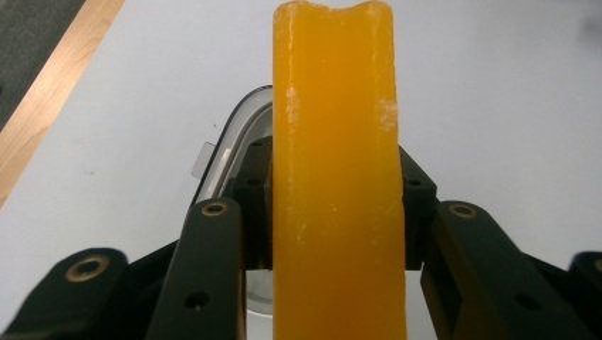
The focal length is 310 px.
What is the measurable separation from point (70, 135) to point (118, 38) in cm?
9.5

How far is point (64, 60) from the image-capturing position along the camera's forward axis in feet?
0.952

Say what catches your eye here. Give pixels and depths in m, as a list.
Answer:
- orange sponge (335, 184): 0.078 m
- desk (57, 85): 0.282 m

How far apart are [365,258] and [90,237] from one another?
8.91 inches

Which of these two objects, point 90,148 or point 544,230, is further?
point 90,148

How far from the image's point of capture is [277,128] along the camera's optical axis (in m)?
0.081

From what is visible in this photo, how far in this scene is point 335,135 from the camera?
79 millimetres

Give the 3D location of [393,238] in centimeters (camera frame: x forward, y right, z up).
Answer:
(7.7, 2.3, -1.7)

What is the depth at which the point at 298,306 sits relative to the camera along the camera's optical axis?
7.5cm

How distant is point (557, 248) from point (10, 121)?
447 millimetres

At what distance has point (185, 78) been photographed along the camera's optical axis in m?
0.256

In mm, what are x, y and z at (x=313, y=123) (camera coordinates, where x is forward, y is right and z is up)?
(80, 3, 12)

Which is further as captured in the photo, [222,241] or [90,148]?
[90,148]

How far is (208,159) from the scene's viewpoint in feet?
0.542

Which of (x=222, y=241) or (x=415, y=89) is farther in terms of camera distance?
(x=415, y=89)

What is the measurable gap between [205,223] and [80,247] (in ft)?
0.686

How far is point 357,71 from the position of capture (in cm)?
8.2

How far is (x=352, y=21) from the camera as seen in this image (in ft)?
0.273
